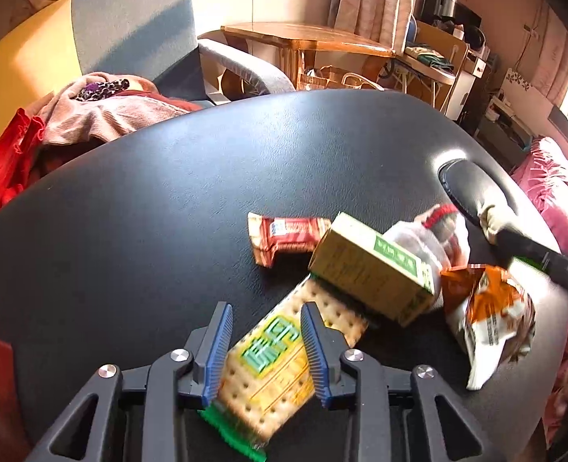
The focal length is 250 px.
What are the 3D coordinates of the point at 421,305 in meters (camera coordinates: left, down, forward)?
(-0.077, 0.040, 0.117)

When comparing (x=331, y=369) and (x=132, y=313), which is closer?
(x=331, y=369)

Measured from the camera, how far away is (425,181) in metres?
0.24

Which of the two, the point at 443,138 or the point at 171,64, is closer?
the point at 443,138

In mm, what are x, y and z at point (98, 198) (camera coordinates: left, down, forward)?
(177, -35, 186)

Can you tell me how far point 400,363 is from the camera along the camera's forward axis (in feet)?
0.43

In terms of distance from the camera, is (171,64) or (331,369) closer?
(331,369)

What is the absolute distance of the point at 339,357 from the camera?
0.08 meters

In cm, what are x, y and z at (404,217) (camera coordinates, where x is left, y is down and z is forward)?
(-11.1, -1.4, 20.6)

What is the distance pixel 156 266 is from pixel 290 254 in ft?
0.32

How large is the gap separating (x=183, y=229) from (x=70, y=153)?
0.34 m

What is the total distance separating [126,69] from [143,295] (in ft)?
2.44

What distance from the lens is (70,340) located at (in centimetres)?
11.0

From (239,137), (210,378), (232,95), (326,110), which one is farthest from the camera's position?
(232,95)

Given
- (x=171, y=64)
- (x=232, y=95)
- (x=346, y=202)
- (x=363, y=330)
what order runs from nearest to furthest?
(x=363, y=330), (x=346, y=202), (x=171, y=64), (x=232, y=95)

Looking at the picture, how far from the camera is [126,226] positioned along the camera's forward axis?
171mm

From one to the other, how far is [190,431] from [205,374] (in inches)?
3.00

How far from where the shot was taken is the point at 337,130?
0.909 ft

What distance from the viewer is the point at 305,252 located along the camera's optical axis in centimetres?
17.2

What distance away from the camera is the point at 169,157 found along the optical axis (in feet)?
0.73

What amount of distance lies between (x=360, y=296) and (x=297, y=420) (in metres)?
0.08

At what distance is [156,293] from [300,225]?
10.7cm

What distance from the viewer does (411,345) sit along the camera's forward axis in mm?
137
